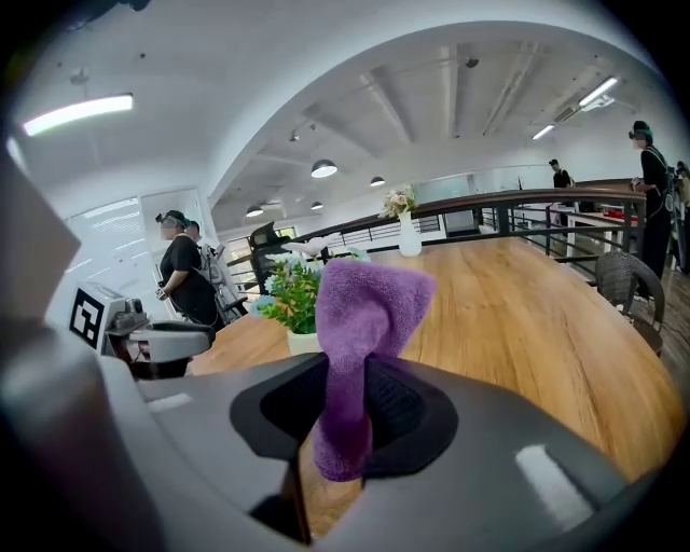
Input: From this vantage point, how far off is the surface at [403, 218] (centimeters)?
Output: approximately 67.6 centimeters
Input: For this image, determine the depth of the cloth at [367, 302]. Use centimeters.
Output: approximately 10.3 centimeters
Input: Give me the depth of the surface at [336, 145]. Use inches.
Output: approximately 147.3 inches
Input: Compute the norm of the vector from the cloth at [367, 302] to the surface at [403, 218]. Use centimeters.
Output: approximately 67.0 centimeters
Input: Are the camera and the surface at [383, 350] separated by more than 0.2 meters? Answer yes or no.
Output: no
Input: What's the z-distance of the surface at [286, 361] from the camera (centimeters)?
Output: approximately 7.8 centimeters
